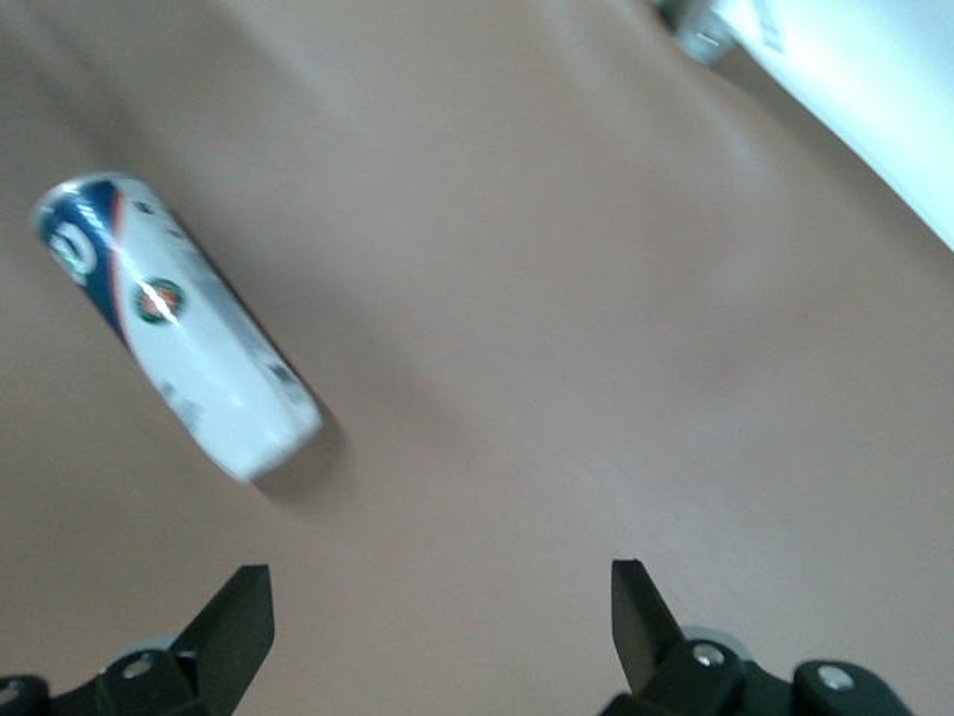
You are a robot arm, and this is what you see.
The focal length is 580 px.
Query: What is the depth gap between the gripper fingertips and the can located at 111,231, along the approach direction only? I need it in meters.
Result: ~0.204 m
Query: left or right of the gripper, the can located at 111,231?
Result: Left
Query: Does the hand have to go higher or lower in its camera image to point at the can located at 111,231?
Result: Up
